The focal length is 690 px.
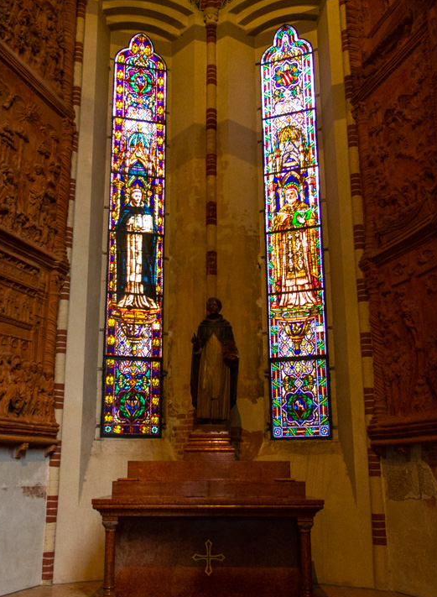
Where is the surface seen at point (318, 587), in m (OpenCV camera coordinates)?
(1.23, 3.55, 8.61)

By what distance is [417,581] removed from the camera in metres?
7.99

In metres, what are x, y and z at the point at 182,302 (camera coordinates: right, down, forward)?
(-0.56, 0.06, 10.55)

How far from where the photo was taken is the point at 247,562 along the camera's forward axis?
7.01 m

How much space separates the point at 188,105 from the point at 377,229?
4.06 meters

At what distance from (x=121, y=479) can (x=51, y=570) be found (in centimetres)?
236

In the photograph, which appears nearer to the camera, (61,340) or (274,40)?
(61,340)

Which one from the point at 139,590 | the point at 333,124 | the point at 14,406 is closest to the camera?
the point at 139,590

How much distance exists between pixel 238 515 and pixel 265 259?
4.82m

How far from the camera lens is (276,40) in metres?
11.7

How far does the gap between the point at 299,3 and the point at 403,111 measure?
140 inches

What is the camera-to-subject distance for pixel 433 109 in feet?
27.5

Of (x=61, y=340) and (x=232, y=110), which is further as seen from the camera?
(x=232, y=110)

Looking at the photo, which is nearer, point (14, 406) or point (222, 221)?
point (14, 406)

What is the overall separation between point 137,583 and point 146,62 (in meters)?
8.46

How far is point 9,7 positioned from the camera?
9.16 m

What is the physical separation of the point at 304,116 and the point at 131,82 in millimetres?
2997

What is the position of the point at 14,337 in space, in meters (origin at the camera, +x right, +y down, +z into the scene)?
(-2.57, 0.48, 8.59)

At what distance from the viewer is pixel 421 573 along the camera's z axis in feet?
26.1

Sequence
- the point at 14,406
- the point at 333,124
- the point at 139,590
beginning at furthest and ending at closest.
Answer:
the point at 333,124 > the point at 14,406 > the point at 139,590

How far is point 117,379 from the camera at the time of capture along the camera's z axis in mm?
10133

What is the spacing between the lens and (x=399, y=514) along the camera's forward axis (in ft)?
27.7

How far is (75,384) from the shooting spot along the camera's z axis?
30.8ft
